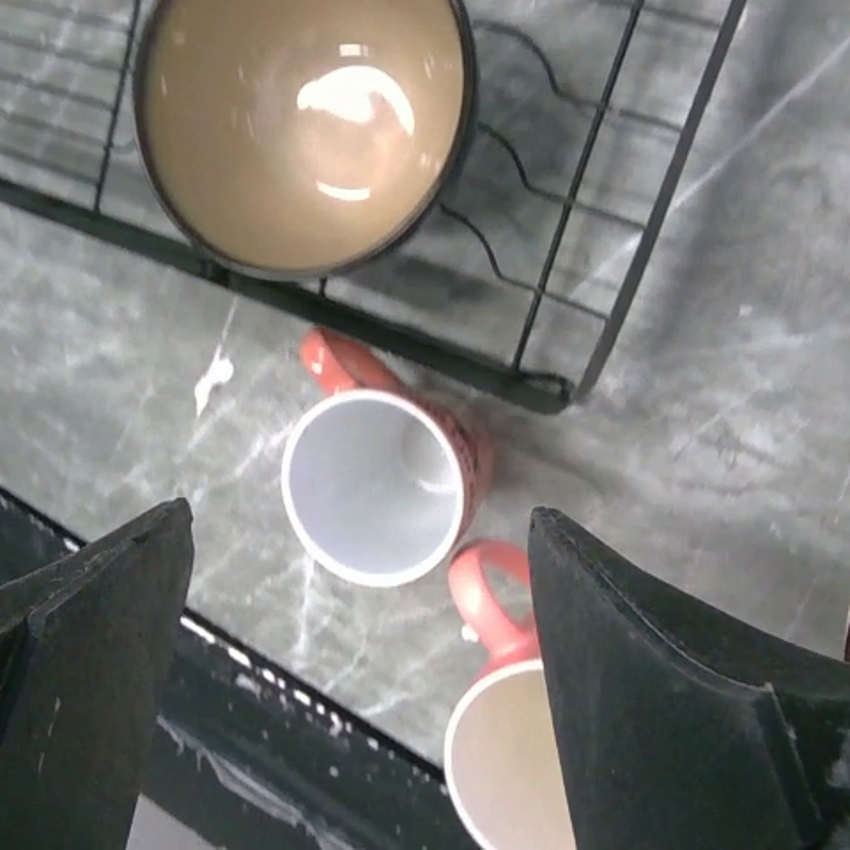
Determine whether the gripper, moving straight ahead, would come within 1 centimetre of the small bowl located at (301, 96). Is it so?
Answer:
No
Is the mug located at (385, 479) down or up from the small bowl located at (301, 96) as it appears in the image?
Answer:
Down
